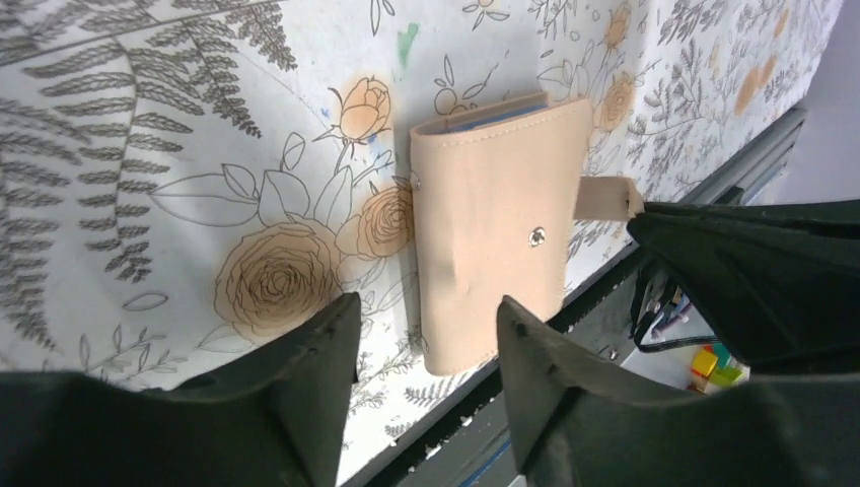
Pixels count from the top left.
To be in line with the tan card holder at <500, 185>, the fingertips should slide 2 centimetres right.
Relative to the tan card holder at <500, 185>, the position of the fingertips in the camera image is lower.
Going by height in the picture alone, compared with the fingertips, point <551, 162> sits higher.
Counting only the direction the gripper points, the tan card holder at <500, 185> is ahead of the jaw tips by 2 centimetres.
